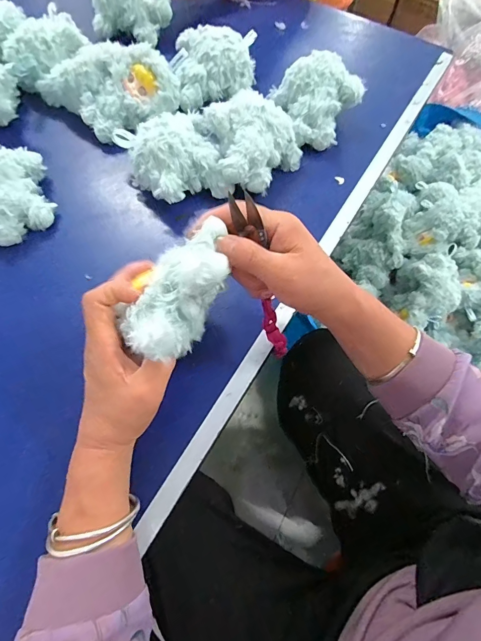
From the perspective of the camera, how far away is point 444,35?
1.034 meters

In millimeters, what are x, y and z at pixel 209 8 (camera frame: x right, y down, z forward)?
(-54, -541, 621)

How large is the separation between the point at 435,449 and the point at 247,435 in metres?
0.566

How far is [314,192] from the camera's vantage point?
475mm

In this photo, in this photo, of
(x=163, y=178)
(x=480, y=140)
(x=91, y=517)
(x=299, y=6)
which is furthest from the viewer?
(x=480, y=140)

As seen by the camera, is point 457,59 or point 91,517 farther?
point 457,59

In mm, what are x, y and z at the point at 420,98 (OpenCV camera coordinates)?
(277, -342, 551)

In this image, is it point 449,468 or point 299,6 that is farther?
point 299,6

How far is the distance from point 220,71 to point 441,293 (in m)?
0.615

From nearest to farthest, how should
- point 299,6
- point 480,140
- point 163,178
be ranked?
point 163,178 < point 299,6 < point 480,140

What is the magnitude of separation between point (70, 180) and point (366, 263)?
672mm

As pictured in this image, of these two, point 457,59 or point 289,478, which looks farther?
point 457,59

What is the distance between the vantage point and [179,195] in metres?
0.432

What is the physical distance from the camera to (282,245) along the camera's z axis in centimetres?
28.5

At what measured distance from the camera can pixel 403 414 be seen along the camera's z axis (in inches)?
13.38

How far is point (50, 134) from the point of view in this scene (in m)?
0.507

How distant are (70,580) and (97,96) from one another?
1.759ft

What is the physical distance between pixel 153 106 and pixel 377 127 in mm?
319

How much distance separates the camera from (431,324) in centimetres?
83.0

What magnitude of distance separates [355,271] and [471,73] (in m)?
0.705

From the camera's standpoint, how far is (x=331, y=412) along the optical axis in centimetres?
50.1

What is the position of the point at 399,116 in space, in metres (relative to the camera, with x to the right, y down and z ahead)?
(0.239, -0.307, 0.539)

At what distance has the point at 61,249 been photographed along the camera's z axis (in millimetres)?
434
